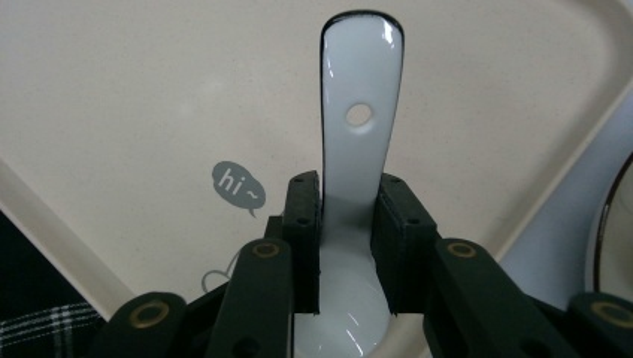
How far back from the lens is the white ceramic soup spoon at [357, 172]? I need it in centimeters. Say it as you would aloud. Answer: nine centimetres
Nearer to camera: point [545, 273], or point [142, 114]? Answer: point [545, 273]
Say the depth of point [47, 103]. I need it in centimeters. Say it as you would aloud. Answer: eighteen centimetres
Tell me the distance between the camera and point [29, 313]. I need it in centimeters. Say it as you would aloud. Answer: sixteen centimetres
